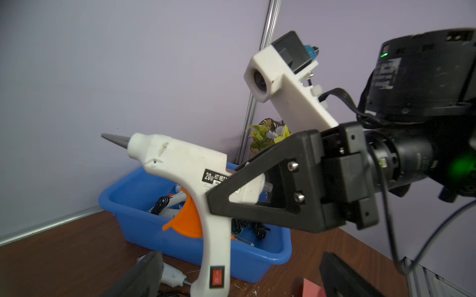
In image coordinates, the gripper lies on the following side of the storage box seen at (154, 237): right.
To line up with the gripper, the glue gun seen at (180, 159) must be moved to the right in this image.
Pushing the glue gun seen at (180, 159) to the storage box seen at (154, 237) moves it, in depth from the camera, farther
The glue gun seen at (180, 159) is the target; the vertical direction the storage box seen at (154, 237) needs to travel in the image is up.
